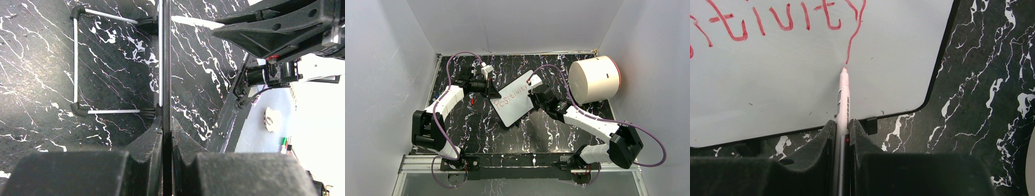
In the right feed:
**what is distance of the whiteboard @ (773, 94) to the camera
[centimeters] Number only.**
19.5

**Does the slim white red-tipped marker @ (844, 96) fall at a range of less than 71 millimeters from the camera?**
No

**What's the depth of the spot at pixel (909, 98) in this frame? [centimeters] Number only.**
23.6

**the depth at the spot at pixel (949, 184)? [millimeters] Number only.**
32

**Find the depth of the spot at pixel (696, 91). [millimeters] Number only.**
175

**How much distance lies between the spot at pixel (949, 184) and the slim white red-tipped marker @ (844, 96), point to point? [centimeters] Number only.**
13.1

